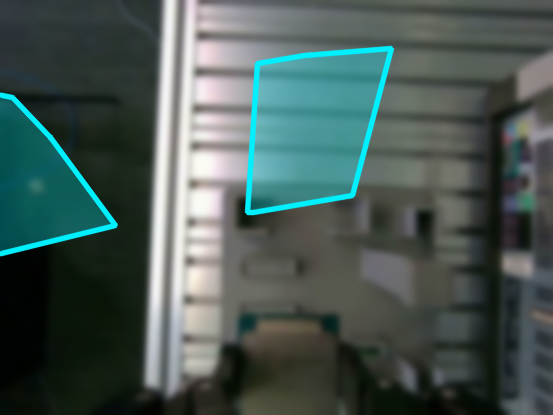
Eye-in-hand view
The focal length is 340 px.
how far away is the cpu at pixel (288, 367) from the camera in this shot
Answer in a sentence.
The distance from the camera to the cpu at pixel (288, 367) comes out to 14.0 centimeters.
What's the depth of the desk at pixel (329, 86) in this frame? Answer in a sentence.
In this image, the depth of the desk at pixel (329, 86) is roughly 36.1 centimeters.
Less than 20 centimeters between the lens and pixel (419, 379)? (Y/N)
N
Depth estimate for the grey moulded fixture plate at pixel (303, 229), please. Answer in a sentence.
The z-distance from the camera to the grey moulded fixture plate at pixel (303, 229) is 34.9 centimeters.
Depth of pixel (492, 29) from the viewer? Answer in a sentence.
From the lens, pixel (492, 29) is about 36.4 centimeters away.
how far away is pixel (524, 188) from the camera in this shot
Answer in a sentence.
Pixel (524, 188) sits 31.5 centimeters from the camera.
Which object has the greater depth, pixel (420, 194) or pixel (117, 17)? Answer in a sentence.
Between pixel (420, 194) and pixel (117, 17), the one lying at greater depth is pixel (117, 17).
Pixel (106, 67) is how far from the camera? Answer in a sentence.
Along the camera's viewing axis, pixel (106, 67) is 120.6 centimeters out.
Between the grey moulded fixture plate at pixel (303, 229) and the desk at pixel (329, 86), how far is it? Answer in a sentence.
The segment joining the desk at pixel (329, 86) and the grey moulded fixture plate at pixel (303, 229) has a length of 15.4 centimeters.
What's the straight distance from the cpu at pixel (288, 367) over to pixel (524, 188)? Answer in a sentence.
Taking depth into account, the cpu at pixel (288, 367) and pixel (524, 188) are 29.8 centimeters apart.
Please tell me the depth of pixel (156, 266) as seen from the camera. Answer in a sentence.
The distance from the camera to pixel (156, 266) is 35.1 centimeters.
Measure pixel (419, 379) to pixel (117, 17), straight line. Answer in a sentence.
The distance of pixel (419, 379) from pixel (117, 17) is about 141.8 centimeters.
